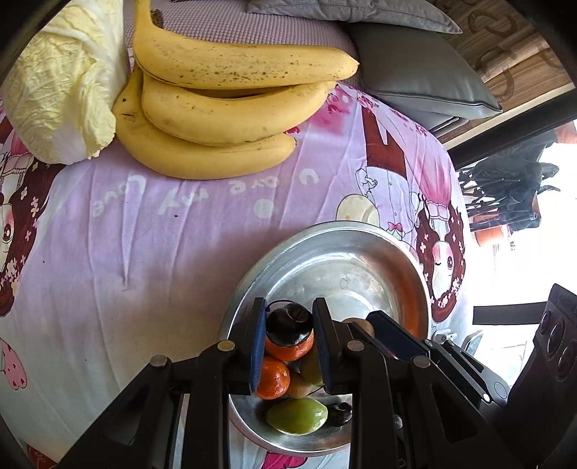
Compute the depth of the spot at x=246, y=226 in camera coordinates.

7.3 in

Order the spot at x=404, y=334 and the pink-and-lilac cartoon-print cloth @ x=162, y=235 by distance to the camera: which is closest?

the spot at x=404, y=334

Determine the distance from the pink-and-lilac cartoon-print cloth @ x=162, y=235 to the spot at x=226, y=381.

5.3 in

How far into the scene is the spot at x=386, y=402, counting from the camera?

1.9 in

which is nearer, the spot at x=440, y=106 or the spot at x=324, y=430

the spot at x=324, y=430

Now find how far the spot at x=324, y=430 is from the spot at x=246, y=226.

8.9 in

